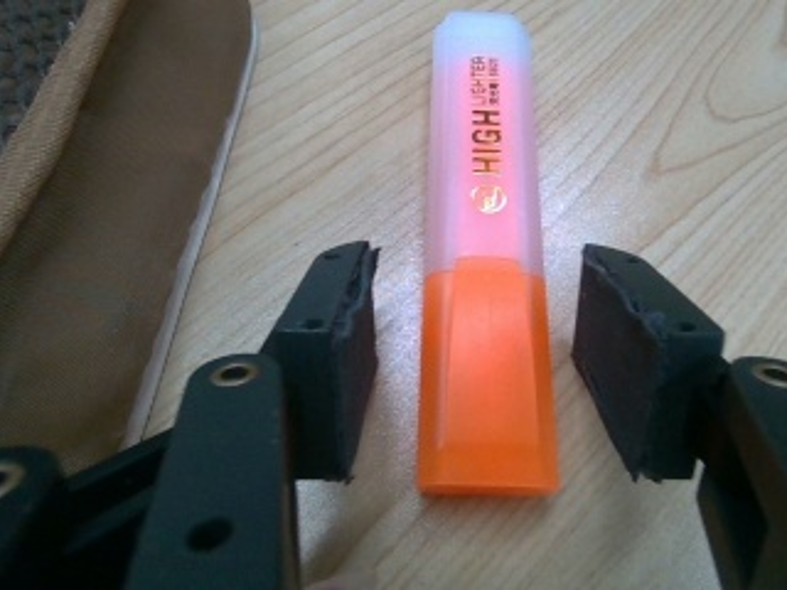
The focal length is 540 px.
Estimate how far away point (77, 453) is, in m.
0.09
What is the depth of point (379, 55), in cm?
15.1
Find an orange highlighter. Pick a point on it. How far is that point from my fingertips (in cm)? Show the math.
Where the fingertips would meet: at (490, 304), depth ≈ 11.2 cm
Orange highlighter: at (483, 234), depth ≈ 10.7 cm
Ahead = object depth − fingertip depth = 10.7 − 11.2 = -0.5 cm
Right of the fingertips ≈ -0.2 cm
Down from the fingertips ≈ -1.4 cm
Straight-line distance = √(ahead² + right² + down²) = √((-0.5)² + (-0.2)² + (-1.4)²) = 1.5 cm
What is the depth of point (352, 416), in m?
0.08
